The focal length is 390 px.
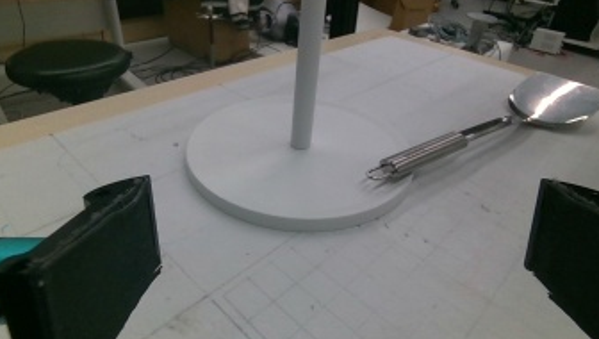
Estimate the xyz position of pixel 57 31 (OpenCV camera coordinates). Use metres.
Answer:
(-1.101, -0.629, 1.764)

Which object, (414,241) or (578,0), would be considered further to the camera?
(578,0)

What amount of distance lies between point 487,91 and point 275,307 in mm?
455

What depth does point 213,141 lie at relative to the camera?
14.02 inches

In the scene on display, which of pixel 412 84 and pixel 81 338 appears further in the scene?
pixel 412 84

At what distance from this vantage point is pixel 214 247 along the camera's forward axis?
10.48 inches

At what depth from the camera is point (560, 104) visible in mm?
486

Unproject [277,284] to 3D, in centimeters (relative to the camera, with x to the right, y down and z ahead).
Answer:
(-1.4, 7.2, 24.3)

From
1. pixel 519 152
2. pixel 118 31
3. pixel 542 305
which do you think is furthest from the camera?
pixel 118 31

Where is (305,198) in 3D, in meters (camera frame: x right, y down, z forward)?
(0.005, 0.023, 0.298)

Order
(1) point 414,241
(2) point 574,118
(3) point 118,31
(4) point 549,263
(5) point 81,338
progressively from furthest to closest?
(3) point 118,31 > (2) point 574,118 > (1) point 414,241 > (4) point 549,263 > (5) point 81,338

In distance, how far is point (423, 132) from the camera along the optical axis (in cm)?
42.3

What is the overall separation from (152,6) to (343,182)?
263.6 cm

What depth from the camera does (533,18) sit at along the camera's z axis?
10.968 feet

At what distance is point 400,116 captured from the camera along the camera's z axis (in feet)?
1.49

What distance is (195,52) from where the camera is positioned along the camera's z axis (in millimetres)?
2393

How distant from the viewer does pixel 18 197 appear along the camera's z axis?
0.30 metres

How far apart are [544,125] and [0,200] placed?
551 mm

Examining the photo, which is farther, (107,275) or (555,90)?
(555,90)

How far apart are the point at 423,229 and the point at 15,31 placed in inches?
77.33

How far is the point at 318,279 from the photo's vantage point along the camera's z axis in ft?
0.81

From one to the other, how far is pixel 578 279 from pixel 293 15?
8.878 feet

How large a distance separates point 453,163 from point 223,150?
0.22 m
